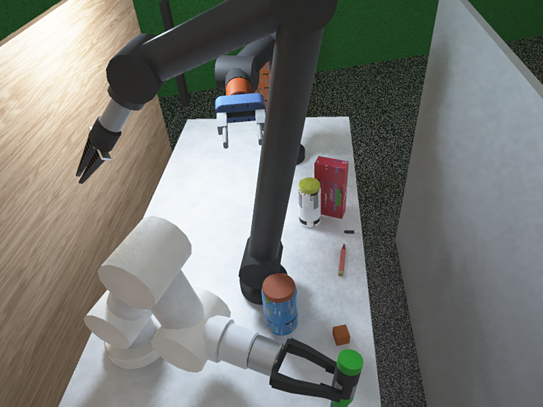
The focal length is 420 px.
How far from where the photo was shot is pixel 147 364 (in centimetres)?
91.6

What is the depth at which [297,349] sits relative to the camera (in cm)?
78.7

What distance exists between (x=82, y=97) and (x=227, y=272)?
0.61 meters

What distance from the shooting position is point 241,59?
1065 millimetres

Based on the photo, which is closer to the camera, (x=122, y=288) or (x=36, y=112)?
(x=122, y=288)

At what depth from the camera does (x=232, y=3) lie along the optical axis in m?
0.62

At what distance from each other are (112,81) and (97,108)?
1.750 ft

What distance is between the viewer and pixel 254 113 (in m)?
0.99

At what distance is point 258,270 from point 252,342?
21.2 cm

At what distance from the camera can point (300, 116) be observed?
27.77 inches

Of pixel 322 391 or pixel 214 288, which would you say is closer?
pixel 322 391

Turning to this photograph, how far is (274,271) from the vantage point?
0.94 m

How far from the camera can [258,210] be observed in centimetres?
85.6

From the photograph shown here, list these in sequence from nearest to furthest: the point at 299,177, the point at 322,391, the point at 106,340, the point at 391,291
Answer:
the point at 322,391
the point at 106,340
the point at 299,177
the point at 391,291

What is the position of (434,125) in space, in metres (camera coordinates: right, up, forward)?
(0.545, 0.261, 1.420)

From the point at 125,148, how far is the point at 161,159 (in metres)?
0.33

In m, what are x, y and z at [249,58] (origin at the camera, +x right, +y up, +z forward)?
(-0.055, 0.364, 1.063)
